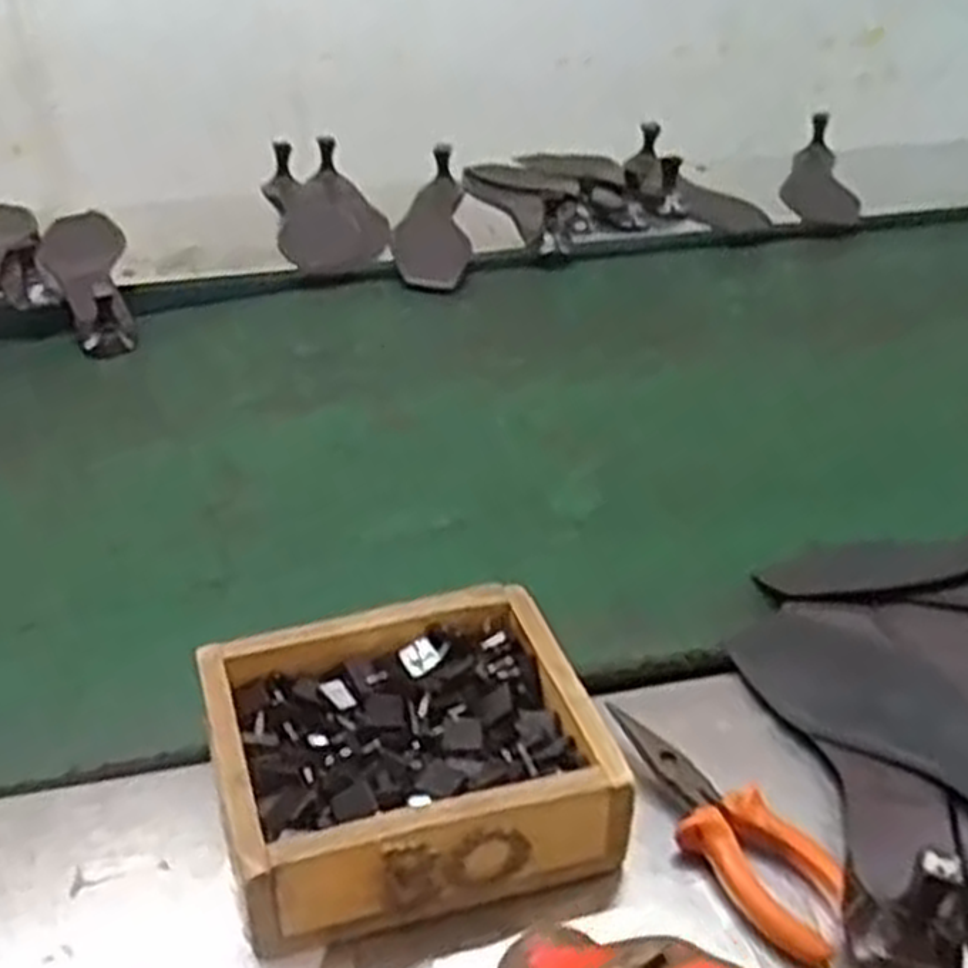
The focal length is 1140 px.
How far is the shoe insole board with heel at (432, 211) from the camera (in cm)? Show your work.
Endpoints: (436, 144), (456, 290)
Physical size ≈ 15.0 cm
Size in the image = √((456 − 436)² + (290 − 144)²) = 147 px
Distance = focal length × physical size ÷ size in the image = 1140 × 15.0 ÷ 147 = 116.3 cm
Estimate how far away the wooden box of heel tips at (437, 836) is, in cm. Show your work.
Endpoints: (219, 820), (611, 732)
Physical size ≈ 20.0 cm
Size in the image = √((611 − 219)² + (820 − 732)²) = 402 px
Distance = focal length × physical size ÷ size in the image = 1140 × 20.0 ÷ 402 = 56.7 cm
